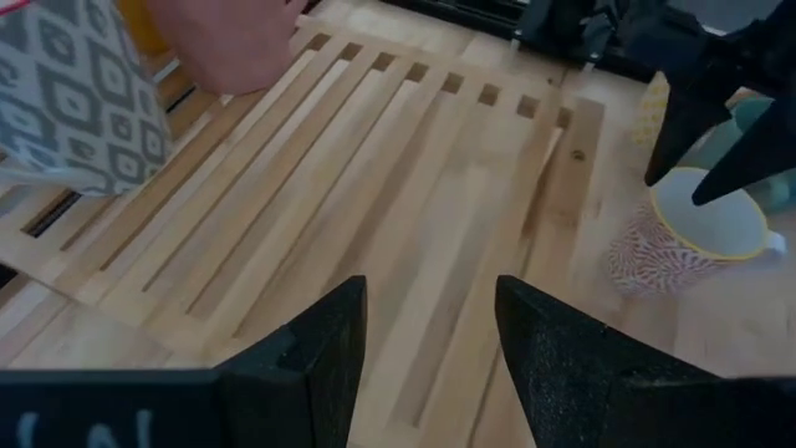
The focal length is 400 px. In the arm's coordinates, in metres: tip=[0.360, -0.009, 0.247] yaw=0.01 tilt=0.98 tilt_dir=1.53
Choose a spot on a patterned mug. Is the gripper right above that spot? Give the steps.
Patterned mug: at (680, 240)
Where the gripper would land: (412, 379)
Error right in the picture ≈ 0.207 m
Error up in the picture ≈ 0.118 m
Picture right, in the arm's axes = (cos(yaw), sin(yaw)) = (cos(0.01), sin(0.01)) = (1.000, 0.010)
Picture up, in the arm's axes = (-sin(yaw), cos(yaw)) = (-0.010, 1.000)
Move = error right × picture right + error up × picture up = 0.207 × (1.000, 0.010) + 0.118 × (-0.010, 1.000) = (0.206, 0.120) m
Goal = tip + move = (0.360, -0.009) + (0.206, 0.120) = (0.566, 0.111) m
Distance to move = √(0.206² + 0.120²) = 0.238 m
Lined up (within 0.02 m)? 0.238 ≥ 0.02, so no
